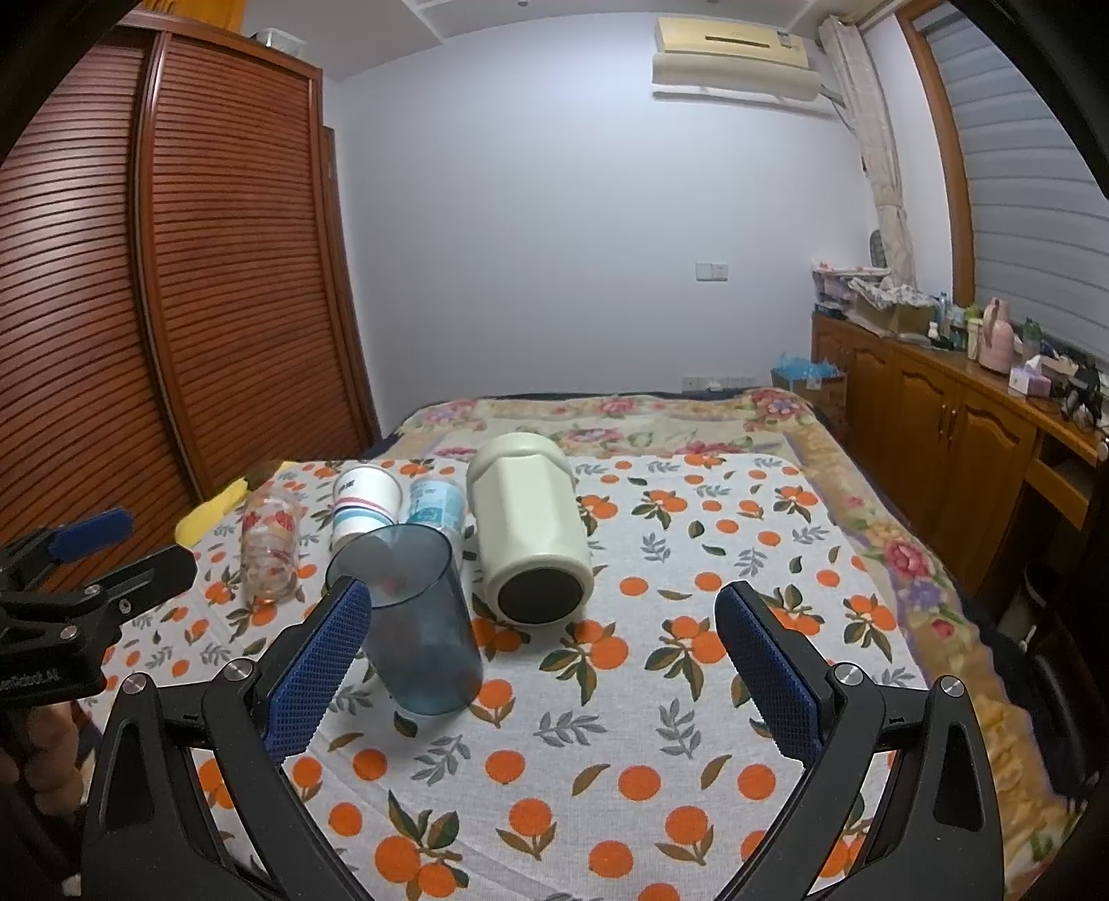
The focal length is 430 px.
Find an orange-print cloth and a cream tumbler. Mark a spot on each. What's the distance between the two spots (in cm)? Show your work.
Orange-print cloth: at (610, 764), depth ≈ 17.9 cm
Cream tumbler: at (533, 545), depth ≈ 25.0 cm
Difference across the image ≈ 11.6 cm
Depth difference = 25.0 - 17.9 = 7.1 cm
Total distance = √(difference across the image² + depth difference²) = √(11.6² + 7.1²) = 13.6 cm
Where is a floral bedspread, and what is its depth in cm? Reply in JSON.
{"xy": [764, 421], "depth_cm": 120.0}
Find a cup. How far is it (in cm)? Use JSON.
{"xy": [421, 649], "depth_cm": 18.8}
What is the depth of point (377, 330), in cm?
234.3
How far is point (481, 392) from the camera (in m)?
2.433
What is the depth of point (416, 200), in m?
1.973
